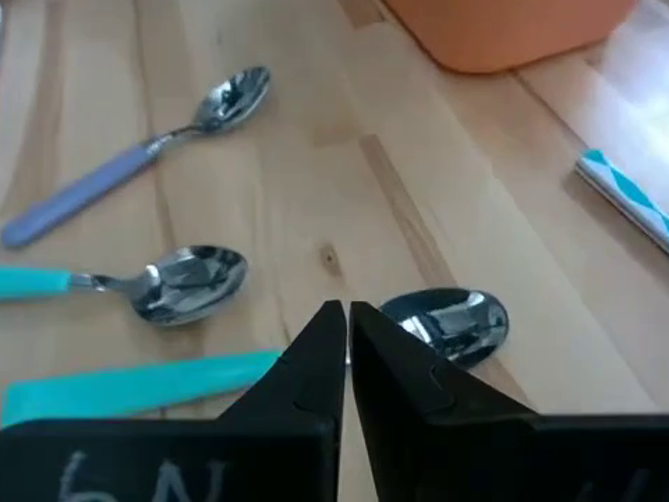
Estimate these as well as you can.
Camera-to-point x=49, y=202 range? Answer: 22.7 cm
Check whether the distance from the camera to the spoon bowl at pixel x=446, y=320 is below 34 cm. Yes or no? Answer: yes
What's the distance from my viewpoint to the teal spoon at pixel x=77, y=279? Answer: 20.4 cm
